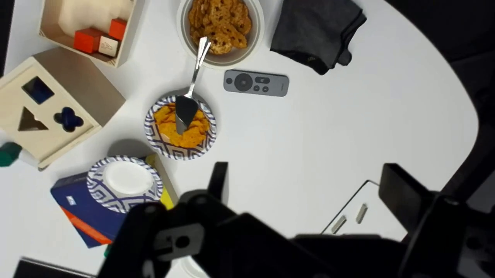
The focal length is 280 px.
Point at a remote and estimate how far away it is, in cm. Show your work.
Pixel: (256, 83)
Endpoints: (223, 79), (288, 86)
Size in the image = √((288 - 223)² + (86 - 79)²) = 65 px
True size ≈ 14.0 cm
Depth = focal length × true size / size in the image = 280 × 14.0 / 65 = 60.3 cm
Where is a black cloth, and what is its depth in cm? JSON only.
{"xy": [315, 32], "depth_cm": 55.5}
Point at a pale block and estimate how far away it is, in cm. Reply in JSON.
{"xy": [108, 45], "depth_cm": 51.8}
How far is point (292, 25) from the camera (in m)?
0.548
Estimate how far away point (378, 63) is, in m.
0.620
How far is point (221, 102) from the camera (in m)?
0.620
